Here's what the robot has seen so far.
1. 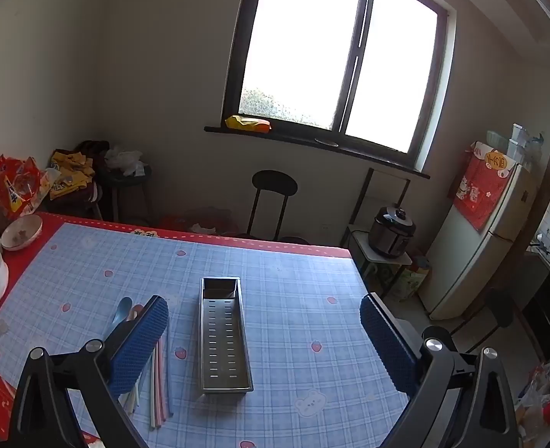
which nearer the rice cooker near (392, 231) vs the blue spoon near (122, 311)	The blue spoon
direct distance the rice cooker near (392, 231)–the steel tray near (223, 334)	116.4 cm
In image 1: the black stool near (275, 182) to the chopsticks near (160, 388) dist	108.7 cm
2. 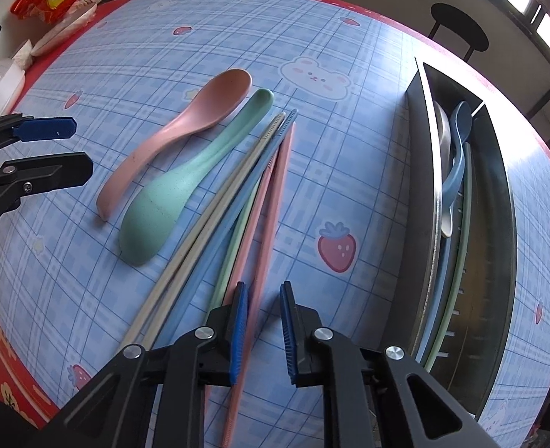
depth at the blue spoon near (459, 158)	13.7 cm
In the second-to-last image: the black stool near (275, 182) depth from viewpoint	125.2 cm
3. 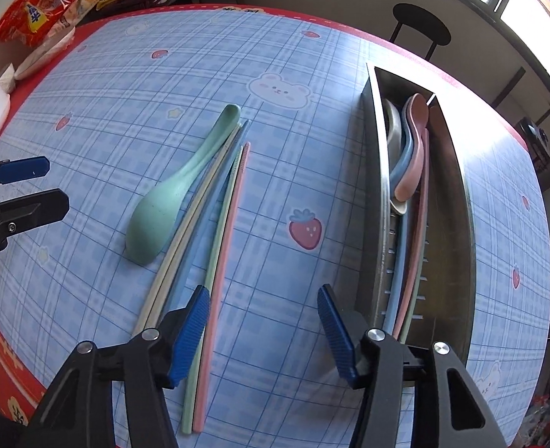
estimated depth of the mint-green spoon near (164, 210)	15.2 cm
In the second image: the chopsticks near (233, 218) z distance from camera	13.7 cm
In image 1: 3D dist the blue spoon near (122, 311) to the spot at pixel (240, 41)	137.8 cm
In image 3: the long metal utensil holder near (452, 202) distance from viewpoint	16.8 cm
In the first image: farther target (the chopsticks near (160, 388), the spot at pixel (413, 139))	The spot at pixel (413, 139)
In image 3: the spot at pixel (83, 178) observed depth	17.0 cm
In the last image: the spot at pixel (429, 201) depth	19.1 cm
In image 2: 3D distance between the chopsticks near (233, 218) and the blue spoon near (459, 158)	17.4 cm
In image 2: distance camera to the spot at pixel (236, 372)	6.7 cm
